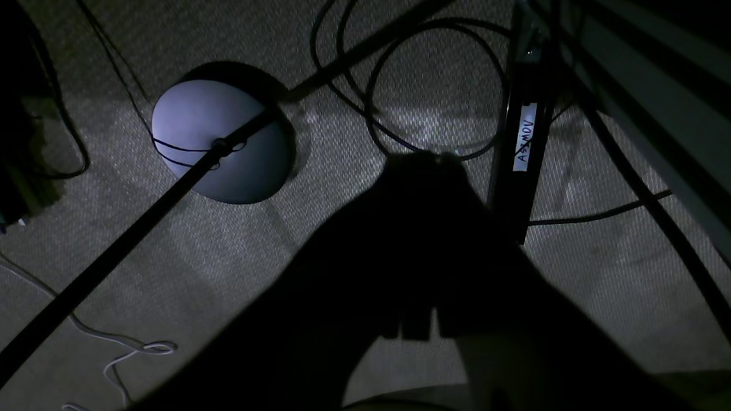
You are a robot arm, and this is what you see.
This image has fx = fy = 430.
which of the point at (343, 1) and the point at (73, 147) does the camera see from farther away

the point at (73, 147)

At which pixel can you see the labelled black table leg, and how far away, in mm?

(523, 140), 582 mm

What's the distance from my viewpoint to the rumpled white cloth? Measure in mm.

not in this picture

